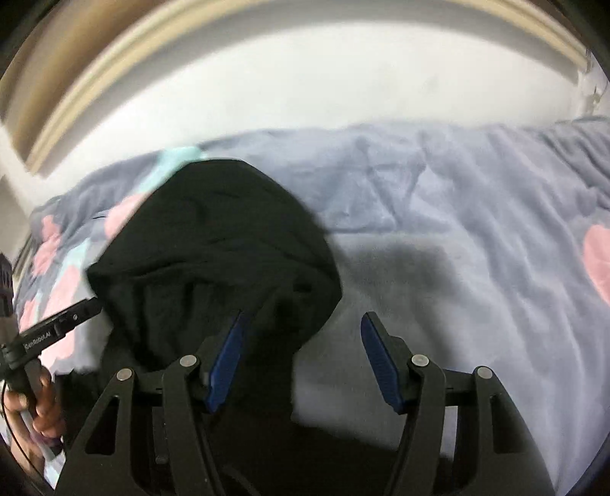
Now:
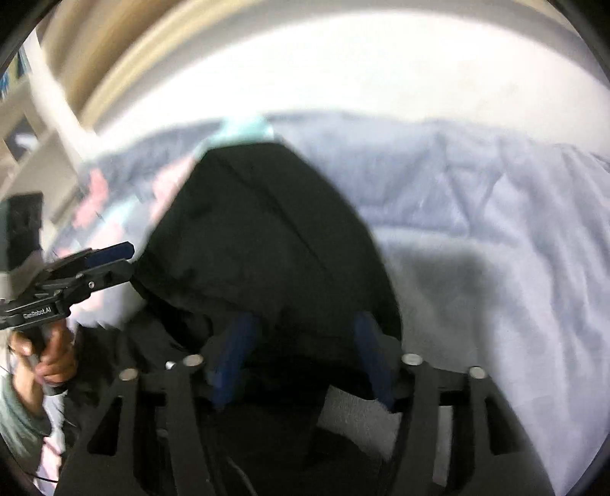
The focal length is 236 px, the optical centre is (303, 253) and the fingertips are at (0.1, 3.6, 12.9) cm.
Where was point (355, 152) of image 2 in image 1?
[282, 168]
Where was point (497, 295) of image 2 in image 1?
[432, 276]
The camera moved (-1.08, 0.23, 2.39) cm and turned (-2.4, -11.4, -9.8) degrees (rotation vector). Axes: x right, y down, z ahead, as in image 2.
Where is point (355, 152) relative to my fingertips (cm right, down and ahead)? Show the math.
In image 1: (282, 168)
Lens distortion: too large to triangulate
Depth by eye ~ 23.3 cm
Right of the camera ~ 5.6 cm
Down from the camera ~ -11.0 cm
Offset = (right, down, depth) - fingertips = (5.6, -11.0, 23.3) - (0.1, 3.6, 12.9) = (5.5, -14.6, 10.4) cm
Would closing now pinch that exact spot? no
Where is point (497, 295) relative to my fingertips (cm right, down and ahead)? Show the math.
In image 1: (432, 276)
Lens distortion: too large to triangulate
Depth by eye ~ 14.3 cm
Right of the camera ~ 16.0 cm
Down from the camera ~ 3.4 cm
Offset = (right, down, depth) - fingertips = (16.0, 3.4, 14.3) - (0.1, 3.6, 12.9) = (15.9, -0.2, 1.4) cm
Would closing now pinch that exact spot? no
